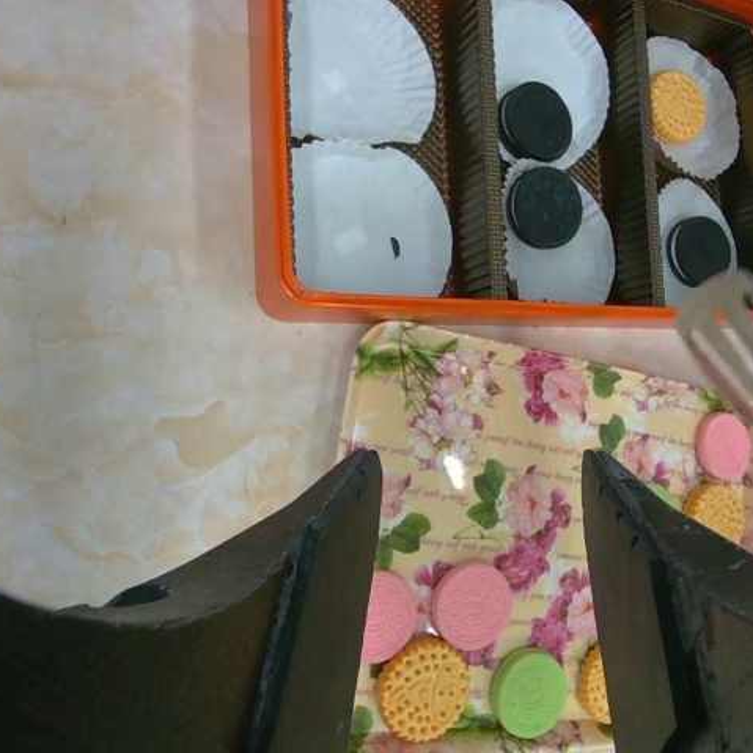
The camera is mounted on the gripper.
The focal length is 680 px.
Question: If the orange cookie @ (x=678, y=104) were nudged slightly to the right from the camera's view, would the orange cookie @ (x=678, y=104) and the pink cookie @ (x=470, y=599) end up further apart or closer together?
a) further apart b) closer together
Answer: a

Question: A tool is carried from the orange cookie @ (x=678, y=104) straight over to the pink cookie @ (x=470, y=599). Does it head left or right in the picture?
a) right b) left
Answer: b

